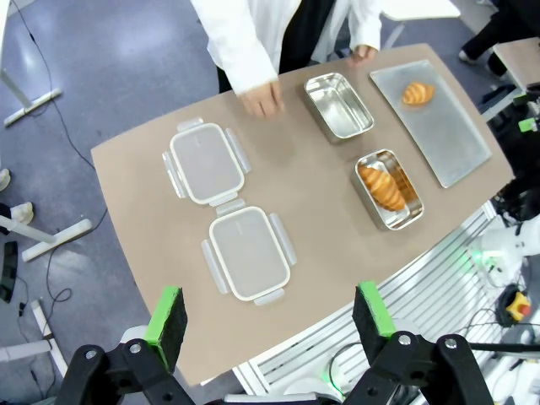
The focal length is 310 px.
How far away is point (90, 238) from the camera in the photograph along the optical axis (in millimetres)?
1423

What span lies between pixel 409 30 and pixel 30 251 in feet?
10.826

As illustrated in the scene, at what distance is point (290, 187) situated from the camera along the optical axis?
703 mm

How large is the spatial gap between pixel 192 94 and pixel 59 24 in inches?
58.72

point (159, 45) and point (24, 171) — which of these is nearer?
point (24, 171)

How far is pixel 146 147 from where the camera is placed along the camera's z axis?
681 millimetres

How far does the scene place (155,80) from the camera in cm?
172.7

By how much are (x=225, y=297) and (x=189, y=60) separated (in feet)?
5.611

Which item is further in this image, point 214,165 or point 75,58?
point 75,58

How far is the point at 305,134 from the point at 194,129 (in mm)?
272

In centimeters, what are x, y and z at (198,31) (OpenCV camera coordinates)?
(-50.4, -124.3, 188.6)

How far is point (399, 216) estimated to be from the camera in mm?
716

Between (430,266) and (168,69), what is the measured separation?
5.953 ft

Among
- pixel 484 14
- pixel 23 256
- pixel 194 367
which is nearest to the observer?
pixel 194 367

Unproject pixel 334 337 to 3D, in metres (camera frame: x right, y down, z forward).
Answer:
(0.172, 0.348, 0.753)

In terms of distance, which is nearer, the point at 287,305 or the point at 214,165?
the point at 287,305

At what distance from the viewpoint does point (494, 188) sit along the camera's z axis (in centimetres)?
81.1

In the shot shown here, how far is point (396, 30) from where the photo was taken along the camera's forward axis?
1277mm

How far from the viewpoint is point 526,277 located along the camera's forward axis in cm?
90.1

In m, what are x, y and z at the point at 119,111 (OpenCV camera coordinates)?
(-0.907, -0.575, 1.634)

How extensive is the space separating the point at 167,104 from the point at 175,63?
330mm

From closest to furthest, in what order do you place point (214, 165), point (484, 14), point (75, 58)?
point (214, 165)
point (75, 58)
point (484, 14)

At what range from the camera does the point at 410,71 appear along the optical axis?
886 millimetres
